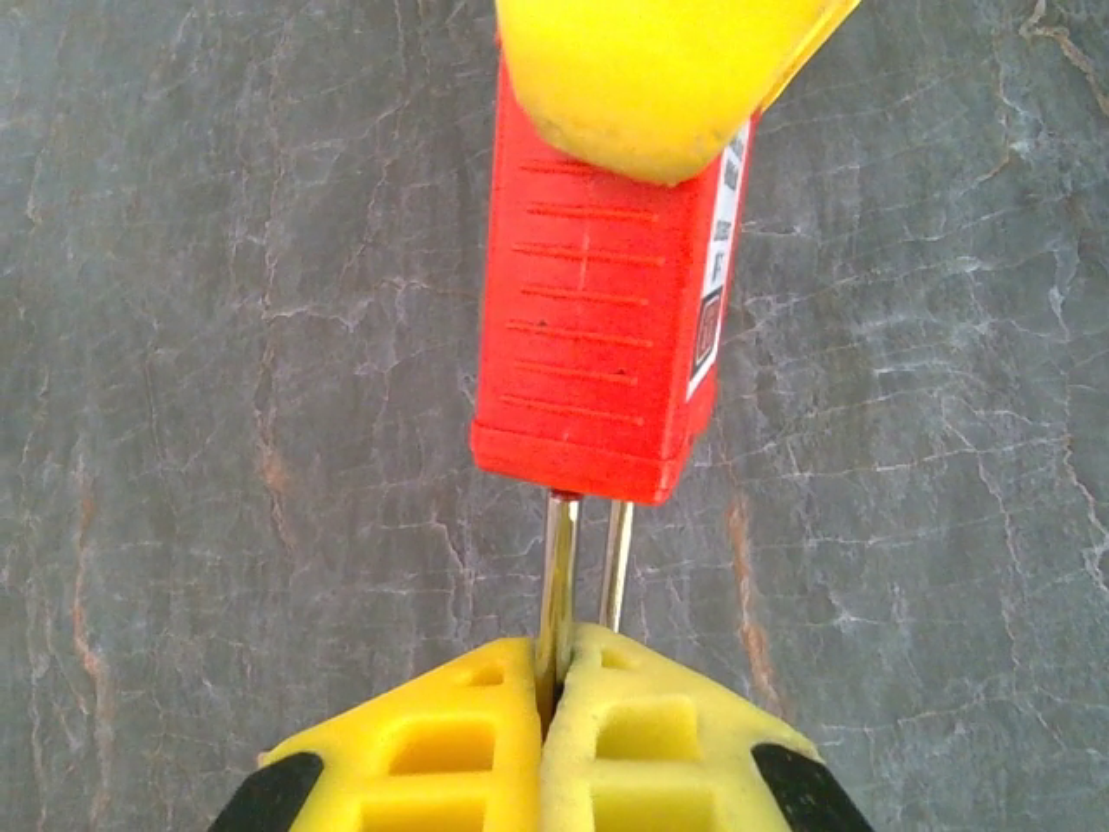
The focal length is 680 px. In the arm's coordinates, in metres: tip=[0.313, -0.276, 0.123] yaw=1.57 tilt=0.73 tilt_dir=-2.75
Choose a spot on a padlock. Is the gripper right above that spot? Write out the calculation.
Padlock: pixel (598, 330)
Where the gripper would land: (685, 611)
Offset right in the picture ≈ 0.018 m, after correcting for the viewing angle (in raw pixels, the point is left of the landing spot)
Offset up in the picture ≈ 0.035 m
Picture right, in the arm's axes = (cos(yaw), sin(yaw)) = (cos(1.57), sin(1.57)) = (0.001, 1.000)
Picture up, in the arm's axes = (-sin(yaw), cos(yaw)) = (-1.000, 0.001)
Move = offset right × picture right + offset up × picture up = 0.018 × (0.001, 1.000) + 0.035 × (-1.000, 0.001) = (-0.035, 0.018) m
Target = tip + move = (0.313, -0.276) + (-0.035, 0.018) = (0.278, -0.258) m
Distance to move = √((-0.035)² + 0.018²) = 0.039 m
Lined up (within 0.02 m)? 0.039 ≥ 0.02, so no
